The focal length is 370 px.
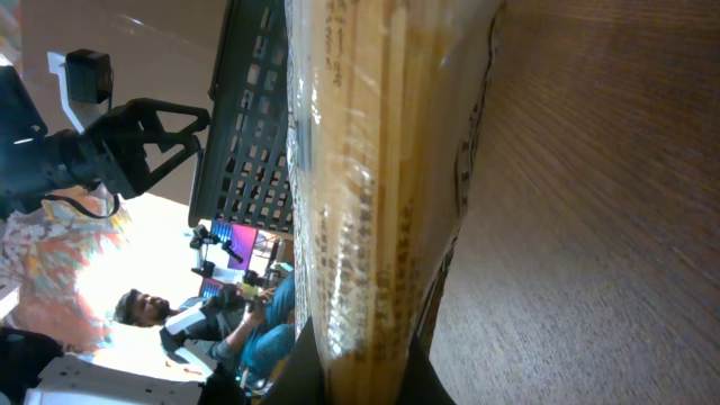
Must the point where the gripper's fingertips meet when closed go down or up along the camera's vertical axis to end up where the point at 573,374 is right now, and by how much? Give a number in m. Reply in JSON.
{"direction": "down", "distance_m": 0.047}

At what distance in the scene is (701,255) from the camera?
0.450 feet

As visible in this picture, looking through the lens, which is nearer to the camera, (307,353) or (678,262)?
(307,353)

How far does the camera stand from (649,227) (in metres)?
0.159

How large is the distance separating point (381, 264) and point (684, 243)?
15.2 centimetres

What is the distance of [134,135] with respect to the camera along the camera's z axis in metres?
0.363

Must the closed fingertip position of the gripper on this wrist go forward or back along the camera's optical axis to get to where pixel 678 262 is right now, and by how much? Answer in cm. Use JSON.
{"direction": "forward", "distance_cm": 4.9}

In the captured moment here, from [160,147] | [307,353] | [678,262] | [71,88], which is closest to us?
[307,353]

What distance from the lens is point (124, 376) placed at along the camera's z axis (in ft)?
1.625

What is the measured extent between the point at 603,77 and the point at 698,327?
0.147m

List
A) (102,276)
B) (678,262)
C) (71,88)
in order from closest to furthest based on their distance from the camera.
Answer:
(678,262), (71,88), (102,276)

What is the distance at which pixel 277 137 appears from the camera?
21.42 inches

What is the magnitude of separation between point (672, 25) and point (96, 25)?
1012 mm

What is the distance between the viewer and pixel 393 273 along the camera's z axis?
2.39 inches

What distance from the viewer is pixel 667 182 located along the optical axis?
158mm

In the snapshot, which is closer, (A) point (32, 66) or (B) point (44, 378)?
(B) point (44, 378)

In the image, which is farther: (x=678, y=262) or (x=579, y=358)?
(x=579, y=358)

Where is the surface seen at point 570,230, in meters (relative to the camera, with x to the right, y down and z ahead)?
(0.118, 0.016, 0.200)

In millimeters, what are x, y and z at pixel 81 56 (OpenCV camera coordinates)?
(-259, -136, 340)

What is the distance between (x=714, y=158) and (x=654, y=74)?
0.060 meters

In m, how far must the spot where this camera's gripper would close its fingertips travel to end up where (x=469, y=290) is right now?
0.198

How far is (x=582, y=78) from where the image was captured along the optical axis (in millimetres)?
231

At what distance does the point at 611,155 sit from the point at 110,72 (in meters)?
0.445

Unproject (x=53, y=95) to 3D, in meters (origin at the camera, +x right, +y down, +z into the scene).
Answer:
(-0.690, -0.241, 0.822)

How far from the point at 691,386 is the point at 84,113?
0.472 metres

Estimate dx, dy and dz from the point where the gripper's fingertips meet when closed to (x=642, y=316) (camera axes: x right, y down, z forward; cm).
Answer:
(11.9, 1.3, 5.5)

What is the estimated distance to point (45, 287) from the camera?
3.122 m
